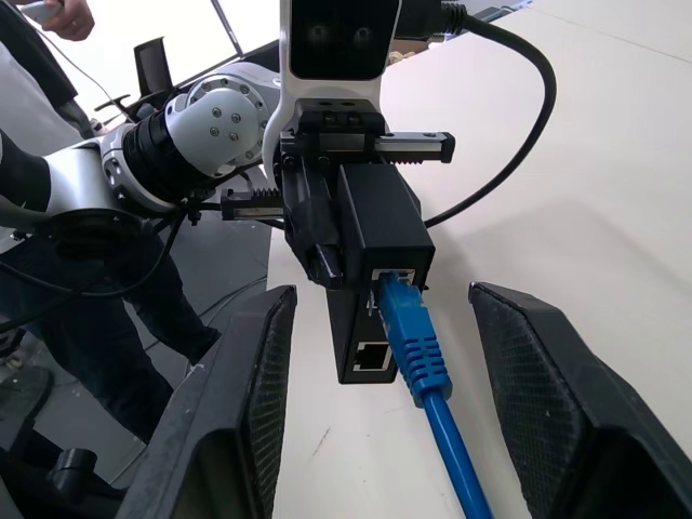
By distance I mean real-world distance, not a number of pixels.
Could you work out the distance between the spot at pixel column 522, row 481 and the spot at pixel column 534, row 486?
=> ~5mm
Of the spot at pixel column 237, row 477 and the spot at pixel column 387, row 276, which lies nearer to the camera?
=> the spot at pixel column 237, row 477
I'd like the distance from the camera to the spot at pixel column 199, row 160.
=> ~267mm
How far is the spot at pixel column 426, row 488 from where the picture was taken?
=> ~190mm
